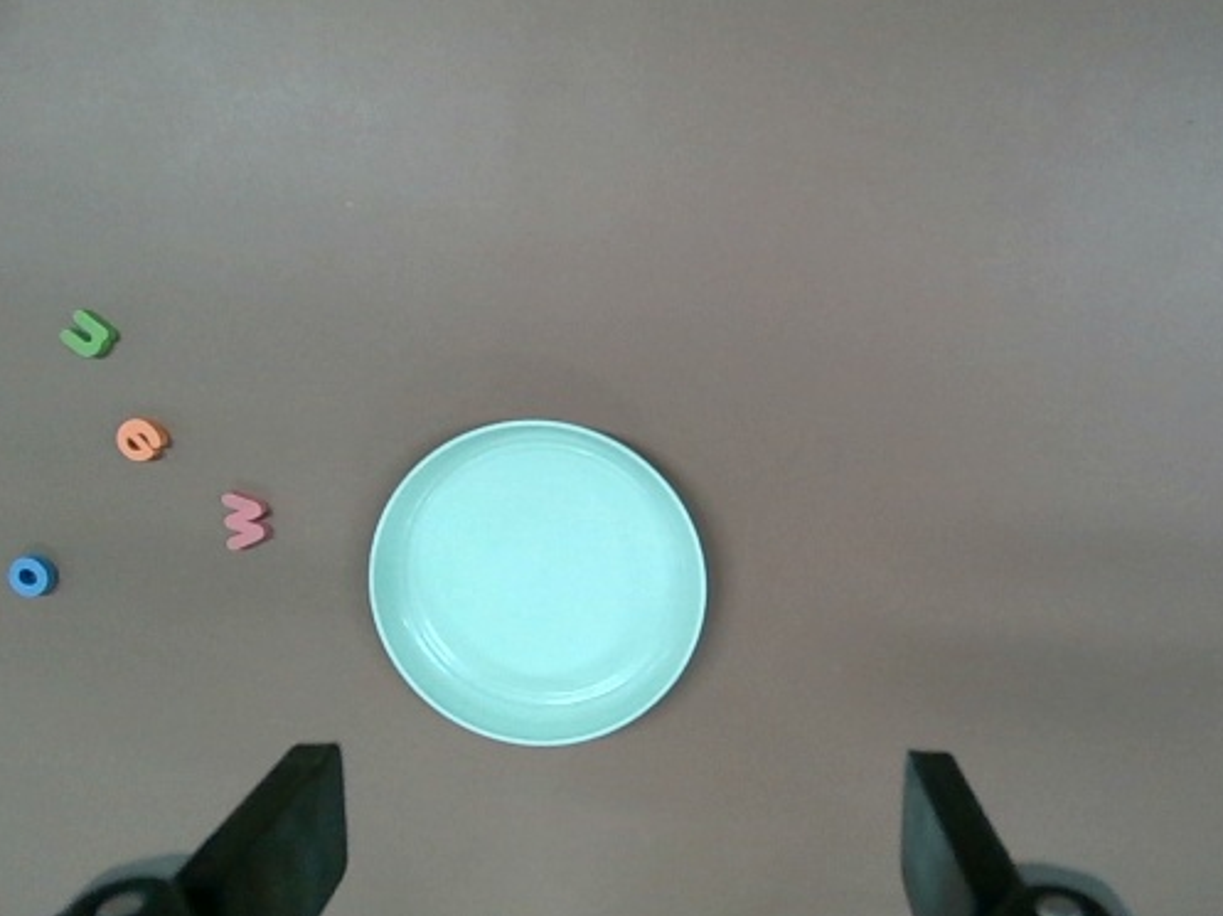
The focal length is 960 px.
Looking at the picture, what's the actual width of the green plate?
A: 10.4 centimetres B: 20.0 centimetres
B
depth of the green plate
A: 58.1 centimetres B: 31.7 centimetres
A
